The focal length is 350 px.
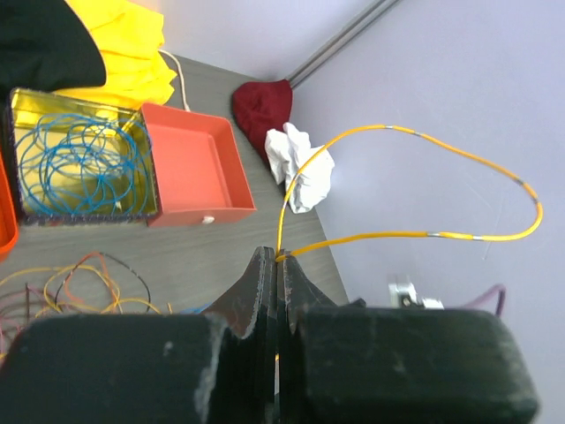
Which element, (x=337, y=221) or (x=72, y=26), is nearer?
(x=72, y=26)

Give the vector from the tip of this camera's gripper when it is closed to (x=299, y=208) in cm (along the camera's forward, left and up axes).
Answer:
(65.7, -4.2, 3.2)

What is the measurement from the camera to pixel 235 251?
65.2 centimetres

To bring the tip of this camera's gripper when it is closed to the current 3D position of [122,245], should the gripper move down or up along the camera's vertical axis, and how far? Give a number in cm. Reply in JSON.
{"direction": "down", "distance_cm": 2.7}

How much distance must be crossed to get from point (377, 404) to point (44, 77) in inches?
22.85

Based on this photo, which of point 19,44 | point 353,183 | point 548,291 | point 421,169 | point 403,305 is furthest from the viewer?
point 353,183

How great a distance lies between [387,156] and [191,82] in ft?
1.54

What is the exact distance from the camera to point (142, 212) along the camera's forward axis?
20.47 inches

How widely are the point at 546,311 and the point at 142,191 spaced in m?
0.73

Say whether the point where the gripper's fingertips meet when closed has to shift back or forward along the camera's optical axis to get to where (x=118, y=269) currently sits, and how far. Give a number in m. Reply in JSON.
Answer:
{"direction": "forward", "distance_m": 0.341}

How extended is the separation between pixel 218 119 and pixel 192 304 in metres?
0.35

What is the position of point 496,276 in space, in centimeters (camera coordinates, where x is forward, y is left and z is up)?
(67.6, -42.0, -12.4)

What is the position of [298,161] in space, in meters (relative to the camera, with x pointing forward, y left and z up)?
(0.747, -0.033, 0.113)

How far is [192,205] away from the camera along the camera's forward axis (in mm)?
621

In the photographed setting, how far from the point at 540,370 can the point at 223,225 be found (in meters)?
0.65

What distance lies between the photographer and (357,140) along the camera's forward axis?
0.85 meters

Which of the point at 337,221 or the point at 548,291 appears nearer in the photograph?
the point at 548,291

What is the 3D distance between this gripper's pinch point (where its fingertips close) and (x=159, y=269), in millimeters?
432

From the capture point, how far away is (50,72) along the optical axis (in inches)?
18.43

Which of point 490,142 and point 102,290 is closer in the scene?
point 102,290

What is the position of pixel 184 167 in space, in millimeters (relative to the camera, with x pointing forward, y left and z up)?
(638, 183, 86)

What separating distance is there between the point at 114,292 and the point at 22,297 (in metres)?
0.10

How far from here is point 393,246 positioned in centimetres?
81.1

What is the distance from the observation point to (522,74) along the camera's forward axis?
62.5cm

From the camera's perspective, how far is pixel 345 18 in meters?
0.80

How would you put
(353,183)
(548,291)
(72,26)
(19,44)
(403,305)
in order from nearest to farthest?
(403,305) → (19,44) → (72,26) → (548,291) → (353,183)

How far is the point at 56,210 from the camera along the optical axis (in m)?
0.46
